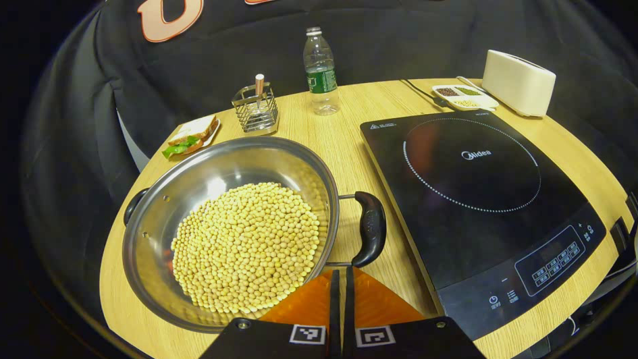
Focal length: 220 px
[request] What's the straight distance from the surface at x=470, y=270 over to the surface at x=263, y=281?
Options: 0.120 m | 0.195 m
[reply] 0.195 m
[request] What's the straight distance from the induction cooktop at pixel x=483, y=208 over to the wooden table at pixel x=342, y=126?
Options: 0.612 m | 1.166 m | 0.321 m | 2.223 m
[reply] 0.321 m
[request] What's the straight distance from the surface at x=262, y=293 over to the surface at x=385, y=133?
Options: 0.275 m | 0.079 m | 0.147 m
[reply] 0.275 m
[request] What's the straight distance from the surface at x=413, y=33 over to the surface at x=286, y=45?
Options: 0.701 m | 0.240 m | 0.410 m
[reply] 0.410 m
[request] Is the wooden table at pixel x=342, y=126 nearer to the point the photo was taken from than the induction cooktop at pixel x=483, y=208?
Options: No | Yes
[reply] No
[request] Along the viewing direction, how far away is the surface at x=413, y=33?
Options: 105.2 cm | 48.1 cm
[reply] 48.1 cm
